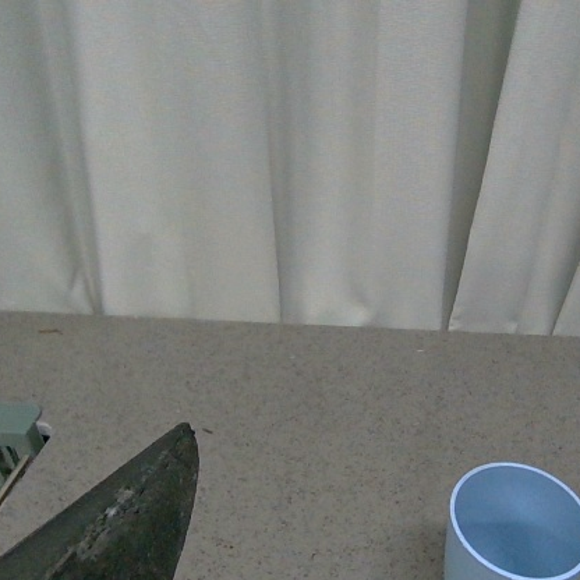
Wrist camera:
### What movement along the gripper's own three axes takes its tips to the blue cup near <519, 530> in cm?
right: 8.3 centimeters; down: 21.5 centimeters; forward: 16.9 centimeters

